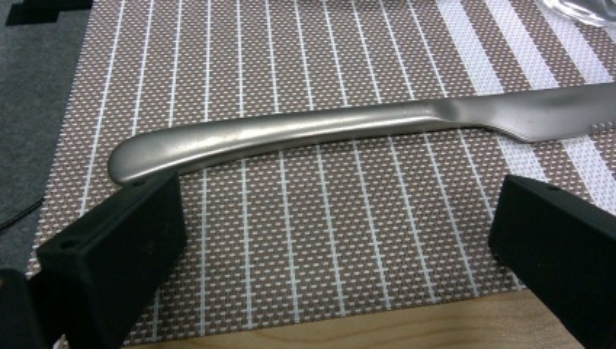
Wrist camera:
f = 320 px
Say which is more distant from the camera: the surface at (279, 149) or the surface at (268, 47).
The surface at (268, 47)
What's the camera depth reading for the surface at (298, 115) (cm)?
Roughly 10.9 centimeters
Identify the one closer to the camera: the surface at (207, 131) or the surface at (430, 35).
The surface at (207, 131)
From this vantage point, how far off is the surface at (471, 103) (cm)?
Roughly 11.2 centimeters
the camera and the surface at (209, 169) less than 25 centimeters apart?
Yep
